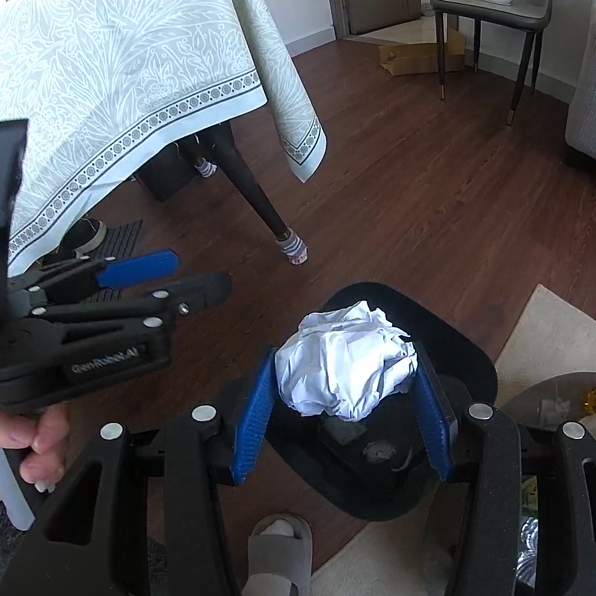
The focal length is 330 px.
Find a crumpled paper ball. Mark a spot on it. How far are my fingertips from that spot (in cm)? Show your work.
Where the fingertips would meet: pixel (344, 354), depth ≈ 12.9 cm
Crumpled paper ball: pixel (346, 363), depth ≈ 9.8 cm
Forward = object depth - fingertip depth = 9.8 - 12.9 = -3.1 cm
Right of the fingertips ≈ 0.1 cm
Down from the fingertips ≈ -0.6 cm
Distance = √(forward² + right² + down²) = √((-3.1)² + 0.1² + (-0.6)²) = 3.2 cm
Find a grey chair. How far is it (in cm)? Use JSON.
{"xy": [491, 7], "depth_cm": 74.8}
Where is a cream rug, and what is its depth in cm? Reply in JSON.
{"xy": [570, 343], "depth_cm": 55.8}
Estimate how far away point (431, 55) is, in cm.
125.6
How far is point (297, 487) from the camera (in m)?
0.488
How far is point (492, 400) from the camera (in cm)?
28.2
